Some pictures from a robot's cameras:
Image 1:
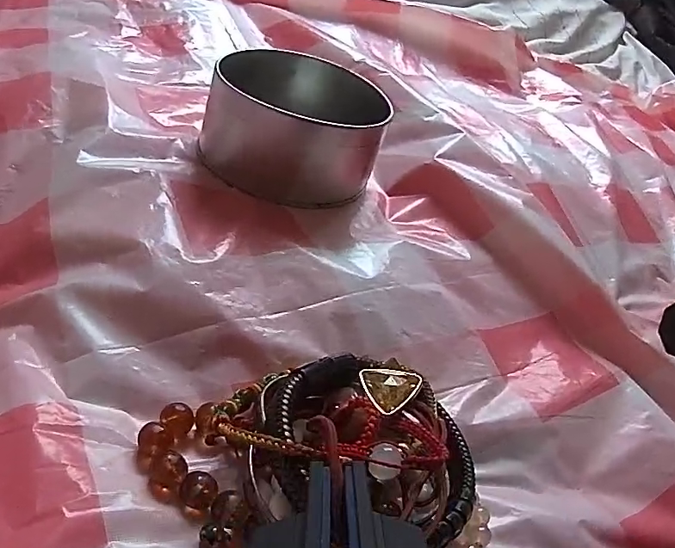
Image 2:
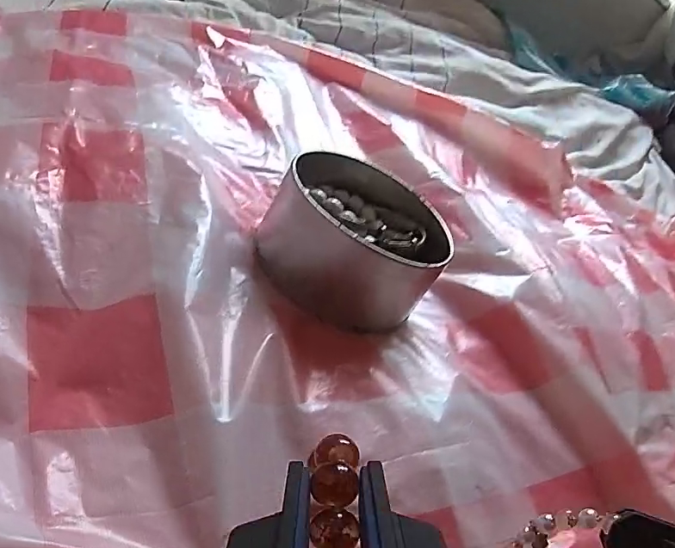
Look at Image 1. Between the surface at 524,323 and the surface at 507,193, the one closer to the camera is the surface at 524,323.
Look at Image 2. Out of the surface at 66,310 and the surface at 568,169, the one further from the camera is the surface at 568,169.
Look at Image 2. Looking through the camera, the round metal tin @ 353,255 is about 242 mm away.
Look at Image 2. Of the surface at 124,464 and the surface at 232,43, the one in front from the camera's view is the surface at 124,464.
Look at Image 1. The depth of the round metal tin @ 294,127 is 242 mm.
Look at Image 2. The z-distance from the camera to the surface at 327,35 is 659 mm.
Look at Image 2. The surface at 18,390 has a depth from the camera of 165 mm.
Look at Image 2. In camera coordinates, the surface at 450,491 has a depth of 212 mm.
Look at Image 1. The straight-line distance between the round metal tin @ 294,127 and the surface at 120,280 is 106 mm.
